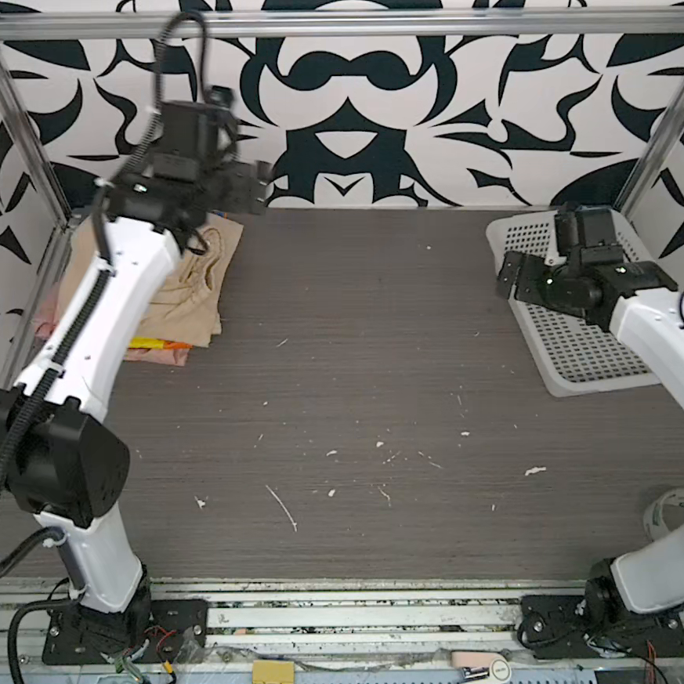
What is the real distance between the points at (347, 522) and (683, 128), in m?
0.93
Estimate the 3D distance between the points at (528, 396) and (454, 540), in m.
0.27
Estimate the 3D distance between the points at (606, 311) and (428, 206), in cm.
69.5
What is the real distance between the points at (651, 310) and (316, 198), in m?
0.80
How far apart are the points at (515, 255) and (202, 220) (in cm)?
44.5
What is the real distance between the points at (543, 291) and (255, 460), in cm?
48.8
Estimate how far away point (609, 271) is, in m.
0.63
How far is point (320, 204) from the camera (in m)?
1.28
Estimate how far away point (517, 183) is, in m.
1.25
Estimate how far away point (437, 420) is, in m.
0.95
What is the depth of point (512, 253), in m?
0.82
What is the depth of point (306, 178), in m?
1.23
